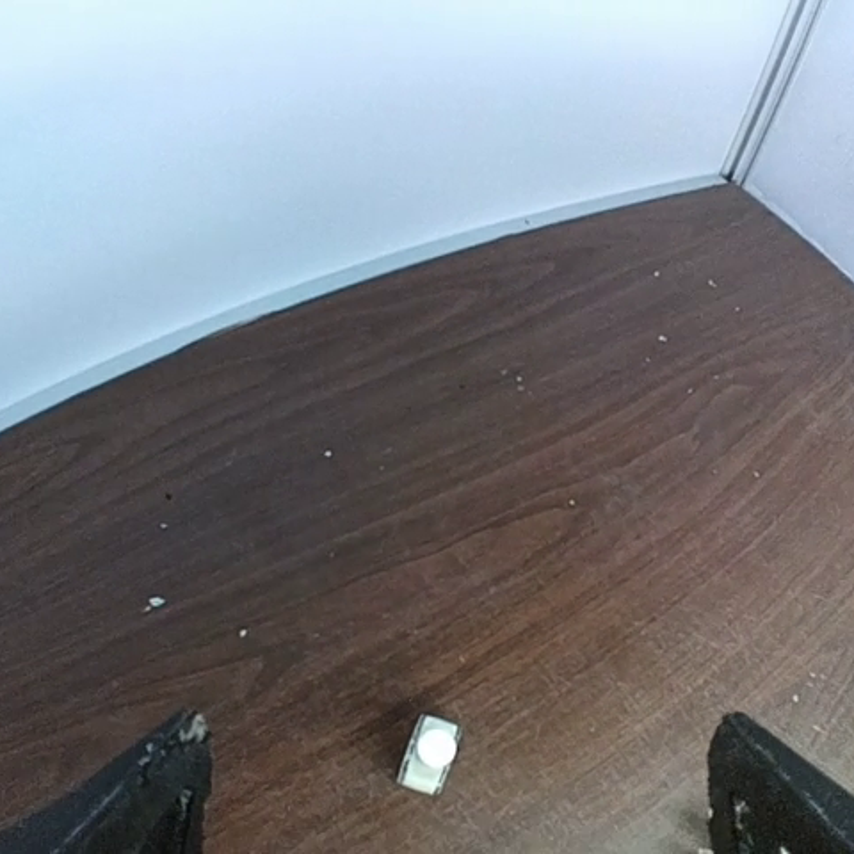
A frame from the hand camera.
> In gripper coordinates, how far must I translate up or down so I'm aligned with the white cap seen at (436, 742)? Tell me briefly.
It's 0.132 meters down in the gripper's frame.
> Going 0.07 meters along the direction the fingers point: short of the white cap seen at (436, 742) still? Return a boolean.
true
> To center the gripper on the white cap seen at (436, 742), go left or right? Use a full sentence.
To center on the white cap seen at (436, 742), the arm must translate left.
